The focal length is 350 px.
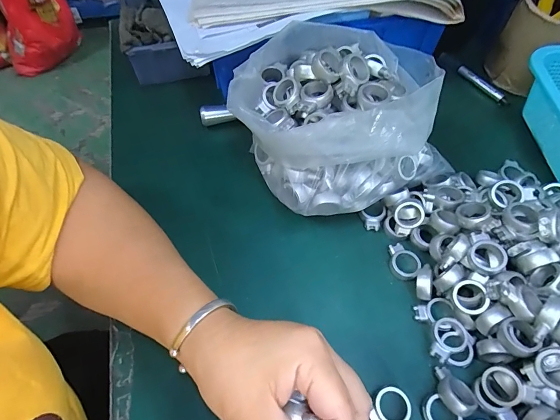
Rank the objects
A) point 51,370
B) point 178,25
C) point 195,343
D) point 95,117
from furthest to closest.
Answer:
1. point 95,117
2. point 178,25
3. point 51,370
4. point 195,343

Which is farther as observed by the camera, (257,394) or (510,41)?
(510,41)

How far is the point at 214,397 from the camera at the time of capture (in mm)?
194

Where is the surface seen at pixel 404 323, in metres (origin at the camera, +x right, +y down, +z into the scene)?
(0.104, 0.094, 0.291)

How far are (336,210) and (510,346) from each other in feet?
0.529

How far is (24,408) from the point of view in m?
0.196

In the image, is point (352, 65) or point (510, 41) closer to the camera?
point (352, 65)

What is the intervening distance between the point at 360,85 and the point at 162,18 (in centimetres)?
27.1

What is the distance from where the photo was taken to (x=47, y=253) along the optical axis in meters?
0.237

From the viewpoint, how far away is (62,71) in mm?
1793

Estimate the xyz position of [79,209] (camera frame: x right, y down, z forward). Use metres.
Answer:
(-0.147, 0.000, 0.256)

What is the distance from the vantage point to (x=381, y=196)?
0.326 metres

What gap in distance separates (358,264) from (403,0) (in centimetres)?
25.7

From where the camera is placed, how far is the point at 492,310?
0.858 feet

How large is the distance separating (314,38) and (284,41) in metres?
0.035

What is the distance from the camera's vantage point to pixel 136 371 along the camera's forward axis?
26.9 cm

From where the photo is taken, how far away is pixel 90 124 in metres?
1.563

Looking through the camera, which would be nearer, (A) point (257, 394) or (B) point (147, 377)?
(A) point (257, 394)

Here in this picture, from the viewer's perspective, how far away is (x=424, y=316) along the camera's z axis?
0.948 feet

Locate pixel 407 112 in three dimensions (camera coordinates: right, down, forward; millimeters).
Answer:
(93, -71, 256)

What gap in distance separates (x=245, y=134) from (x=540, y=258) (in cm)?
30.3

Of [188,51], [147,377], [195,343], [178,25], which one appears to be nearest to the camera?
[195,343]

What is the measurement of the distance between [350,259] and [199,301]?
153 mm
